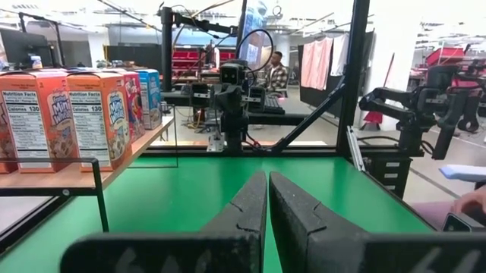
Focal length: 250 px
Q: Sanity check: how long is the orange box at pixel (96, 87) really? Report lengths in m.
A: 0.124 m
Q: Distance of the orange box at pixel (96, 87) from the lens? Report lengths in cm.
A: 28.7 cm
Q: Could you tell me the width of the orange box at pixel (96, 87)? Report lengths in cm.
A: 7.1 cm
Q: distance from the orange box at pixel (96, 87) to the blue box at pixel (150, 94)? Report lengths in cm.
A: 23.3 cm
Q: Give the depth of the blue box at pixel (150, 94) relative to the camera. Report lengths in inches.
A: 20.3 in
